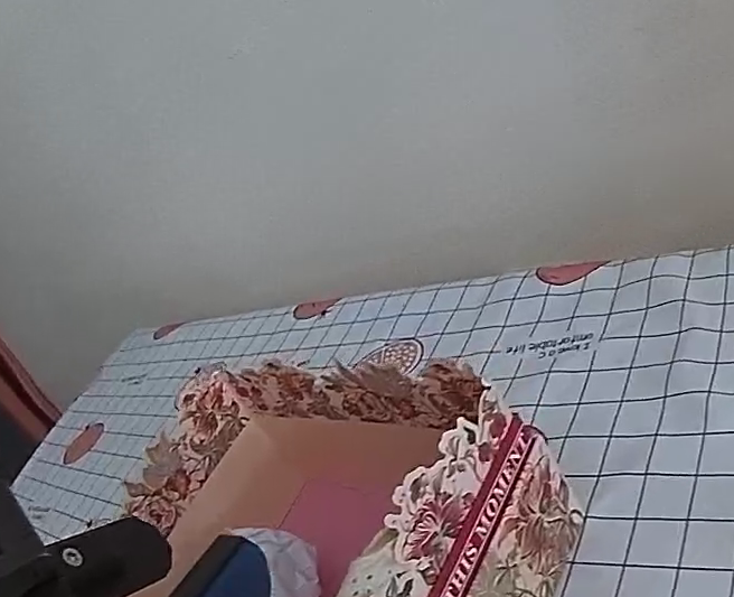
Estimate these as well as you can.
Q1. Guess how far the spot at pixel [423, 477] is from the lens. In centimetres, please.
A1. 27.1 cm

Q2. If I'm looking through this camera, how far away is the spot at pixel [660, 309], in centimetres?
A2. 45.1 cm

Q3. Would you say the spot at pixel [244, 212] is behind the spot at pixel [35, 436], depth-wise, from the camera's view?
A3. no

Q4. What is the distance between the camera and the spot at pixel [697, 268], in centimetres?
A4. 46.6 cm

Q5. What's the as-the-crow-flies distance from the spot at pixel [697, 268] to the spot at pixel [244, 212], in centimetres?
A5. 53.1 cm

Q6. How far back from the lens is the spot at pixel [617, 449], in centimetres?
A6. 37.9 cm

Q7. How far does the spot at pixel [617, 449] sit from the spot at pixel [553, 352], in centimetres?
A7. 11.5 cm

